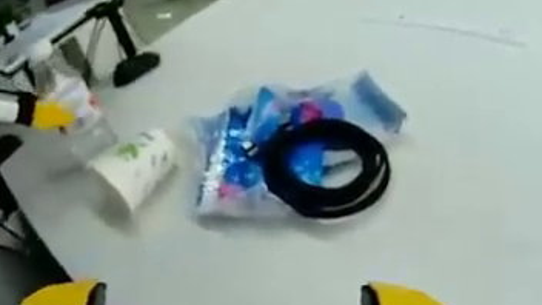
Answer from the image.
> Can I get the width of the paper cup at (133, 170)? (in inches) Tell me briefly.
Something like 2.1 inches.
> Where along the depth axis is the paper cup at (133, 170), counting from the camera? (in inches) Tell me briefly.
Roughly 11.6 inches.
